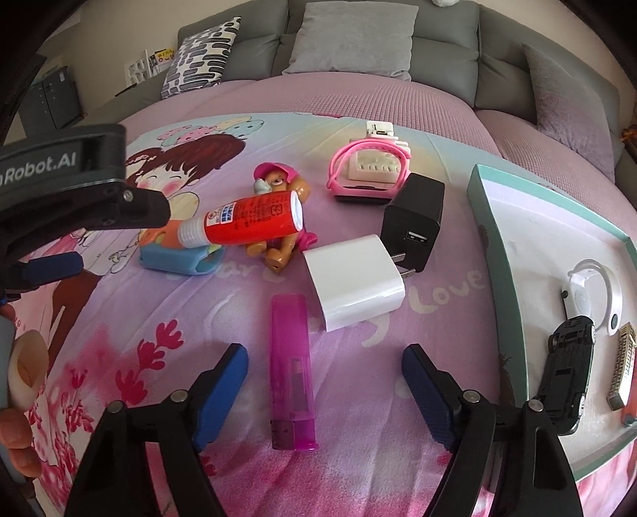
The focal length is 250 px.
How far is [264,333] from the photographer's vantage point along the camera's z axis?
0.409 ft

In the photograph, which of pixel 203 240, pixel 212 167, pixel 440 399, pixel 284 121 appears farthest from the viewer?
pixel 284 121

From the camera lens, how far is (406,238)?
12.9cm

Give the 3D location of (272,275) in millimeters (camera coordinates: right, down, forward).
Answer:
(-30, -4, 146)

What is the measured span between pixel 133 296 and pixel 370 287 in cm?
16.0

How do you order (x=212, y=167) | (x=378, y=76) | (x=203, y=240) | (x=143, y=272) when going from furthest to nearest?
1. (x=378, y=76)
2. (x=212, y=167)
3. (x=143, y=272)
4. (x=203, y=240)

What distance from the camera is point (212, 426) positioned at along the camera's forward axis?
6.7 cm

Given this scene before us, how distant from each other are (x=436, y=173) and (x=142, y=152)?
41.8 cm

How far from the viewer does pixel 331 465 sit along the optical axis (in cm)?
8.6

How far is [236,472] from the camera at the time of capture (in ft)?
0.27

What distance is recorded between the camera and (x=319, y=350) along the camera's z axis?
119 mm

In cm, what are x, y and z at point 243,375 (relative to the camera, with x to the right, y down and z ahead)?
(-3.7, 4.4, 10.5)

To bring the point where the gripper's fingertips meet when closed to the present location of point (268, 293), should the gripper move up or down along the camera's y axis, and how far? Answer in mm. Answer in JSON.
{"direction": "up", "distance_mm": 29}

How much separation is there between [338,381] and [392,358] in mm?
29

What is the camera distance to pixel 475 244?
150 mm

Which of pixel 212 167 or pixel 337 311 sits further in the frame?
pixel 212 167

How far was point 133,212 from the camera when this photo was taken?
0.07 metres

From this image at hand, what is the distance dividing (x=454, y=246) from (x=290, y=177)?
4.77 inches

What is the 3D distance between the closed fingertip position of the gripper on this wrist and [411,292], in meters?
0.06

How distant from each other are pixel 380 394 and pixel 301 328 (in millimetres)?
51

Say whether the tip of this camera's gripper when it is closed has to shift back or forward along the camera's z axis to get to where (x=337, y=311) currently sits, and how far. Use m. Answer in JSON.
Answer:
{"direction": "back", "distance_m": 0.020}

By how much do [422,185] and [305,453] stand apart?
0.520 ft

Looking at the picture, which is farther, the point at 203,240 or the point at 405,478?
the point at 203,240

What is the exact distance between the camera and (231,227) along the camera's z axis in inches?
4.65

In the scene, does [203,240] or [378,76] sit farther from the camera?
[378,76]

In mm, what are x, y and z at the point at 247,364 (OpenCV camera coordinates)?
(-37, 41, 112)

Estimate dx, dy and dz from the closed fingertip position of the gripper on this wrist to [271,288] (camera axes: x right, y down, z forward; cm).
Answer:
(-3.1, -3.2, 1.2)
